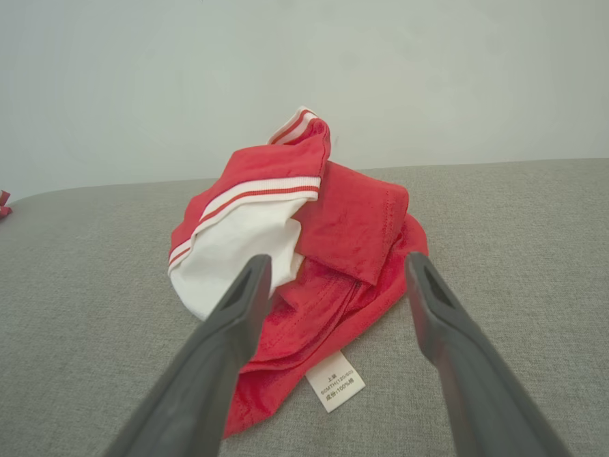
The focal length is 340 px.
What's the depth to the garment near x=349, y=222? Report lengths in cm. Answer in a sentence. The camera is separated from the garment near x=349, y=222 by 22 centimetres.
How much farther into the scene does the point at x=477, y=255 lie than the label near x=336, y=381? Report lengths in cm. Answer in a sentence. Taking the label near x=336, y=381 as the reference, the point at x=477, y=255 is farther away by 6 centimetres.
Find the depth of the point at x=523, y=289. Report lengths in cm. Answer in a sentence. The point at x=523, y=289 is at a depth of 21 centimetres.
Is the point at x=57, y=62 at less than 30 centimetres from the camera? No
